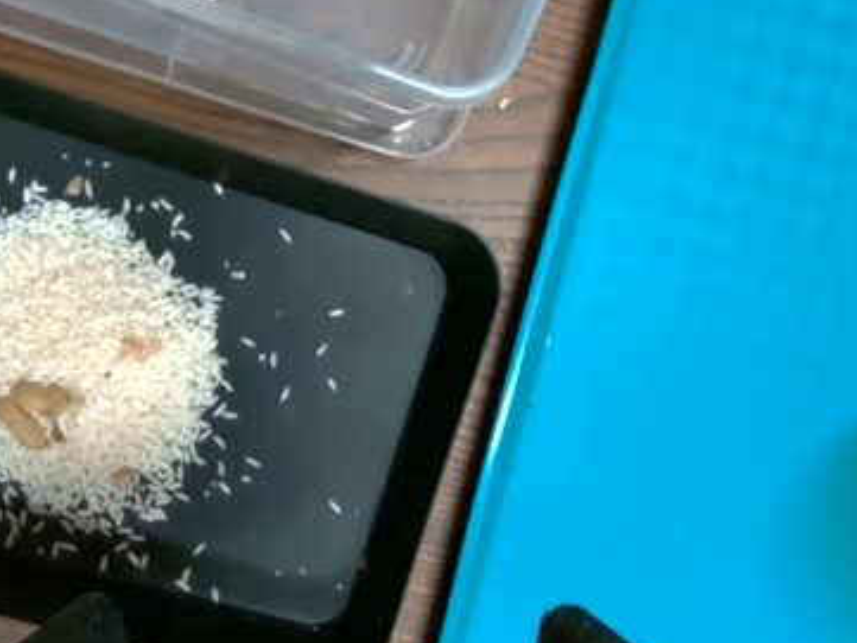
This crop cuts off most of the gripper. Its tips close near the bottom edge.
I need the approach-axis distance from the fingertips to the small brown food scrap located at (17, 421). I need it in cm. Roughly is fine.
Answer:
The small brown food scrap located at (17, 421): 19cm.
If I wanted my jaws lined up with the small brown food scrap located at (17, 421), how far would I slide sideways? I need it in cm. Roughly is fine.
Answer:
Best guess: 13cm to the left.
